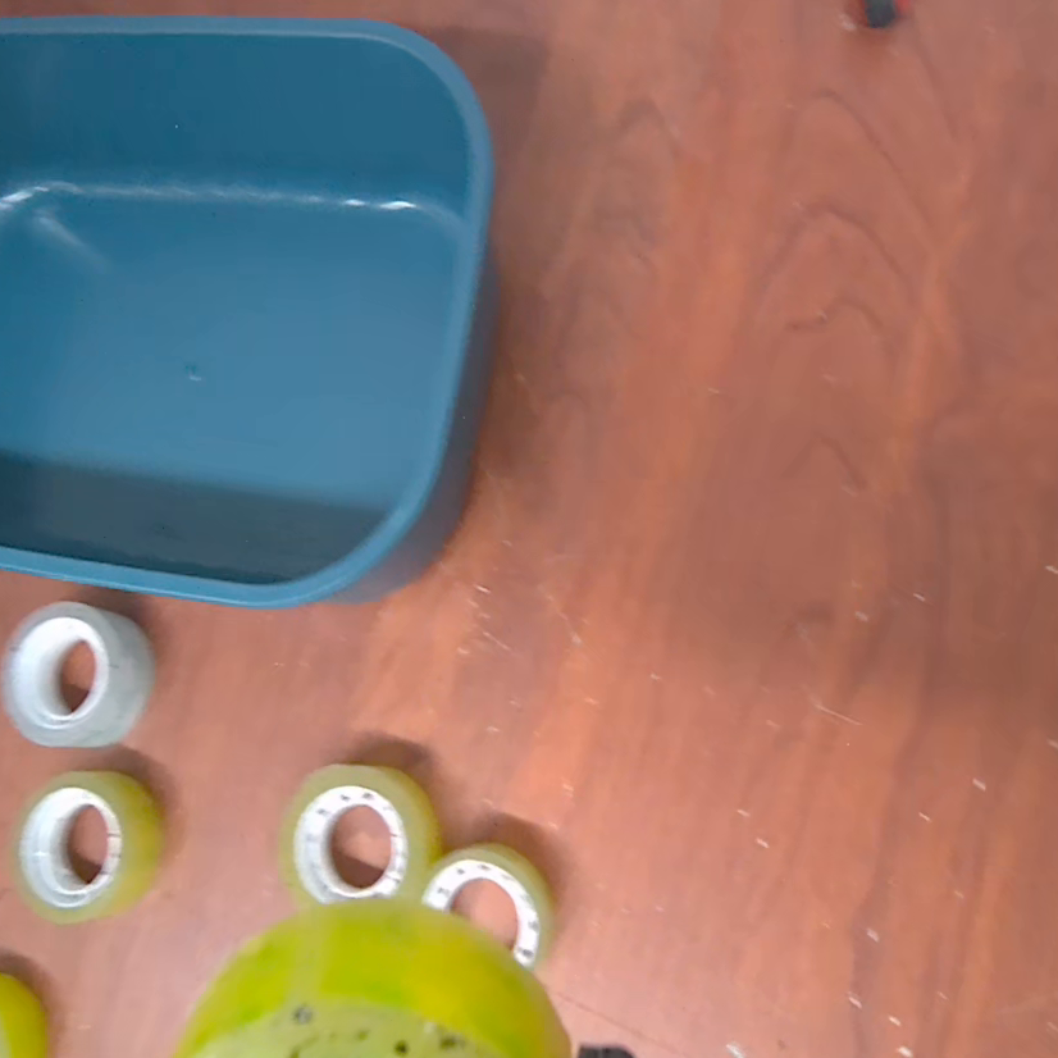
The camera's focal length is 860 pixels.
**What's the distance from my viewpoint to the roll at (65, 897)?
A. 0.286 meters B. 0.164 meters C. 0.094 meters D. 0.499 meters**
A. 0.286 meters

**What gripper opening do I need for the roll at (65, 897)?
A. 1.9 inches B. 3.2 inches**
A. 1.9 inches

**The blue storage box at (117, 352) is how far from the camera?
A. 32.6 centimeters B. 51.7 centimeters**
A. 32.6 centimeters

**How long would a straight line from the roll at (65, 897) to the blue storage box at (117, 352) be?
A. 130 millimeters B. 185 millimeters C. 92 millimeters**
B. 185 millimeters

